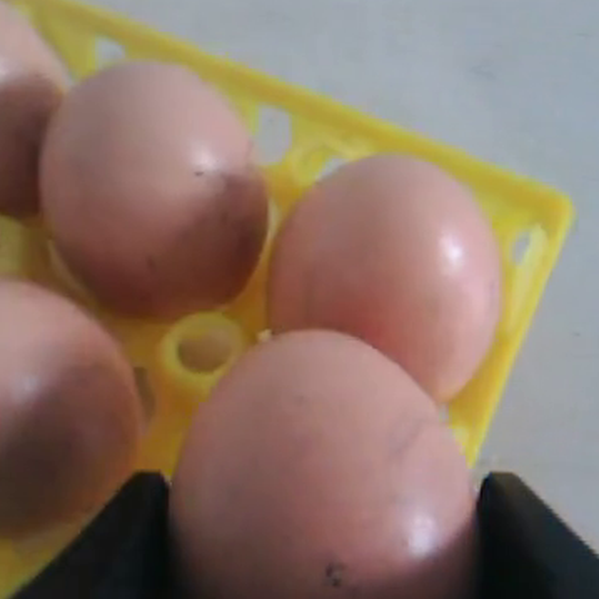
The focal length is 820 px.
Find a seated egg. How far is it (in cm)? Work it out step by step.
Pixel: (149, 181)
Edges: (117, 66), (184, 312)
Size in the image = √((184 - 117)² + (312 - 66)²) = 255 px
Physical size ≈ 4.5 cm
Distance = focal length · physical size / size in the image = 820 · 4.5 / 255 = 14.5 cm
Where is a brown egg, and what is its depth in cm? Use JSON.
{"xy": [324, 534], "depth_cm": 8.8}
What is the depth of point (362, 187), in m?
0.137
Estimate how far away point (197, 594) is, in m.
0.093
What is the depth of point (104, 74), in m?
0.144
